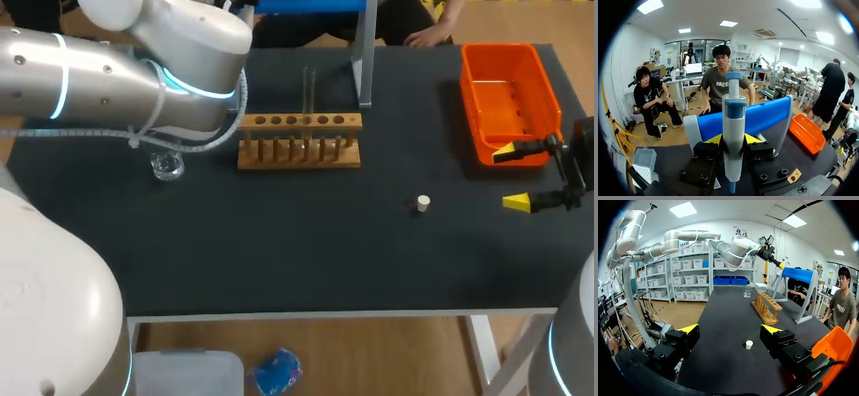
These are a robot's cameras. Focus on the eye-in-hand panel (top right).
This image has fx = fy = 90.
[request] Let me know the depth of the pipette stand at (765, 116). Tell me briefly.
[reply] Roughly 17.9 centimeters.
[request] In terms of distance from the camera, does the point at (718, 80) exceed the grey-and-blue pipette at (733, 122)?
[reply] Yes
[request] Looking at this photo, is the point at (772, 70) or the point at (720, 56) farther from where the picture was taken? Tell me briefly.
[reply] That's the point at (772, 70).
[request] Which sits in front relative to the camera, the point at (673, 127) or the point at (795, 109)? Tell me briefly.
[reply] It's the point at (673, 127).
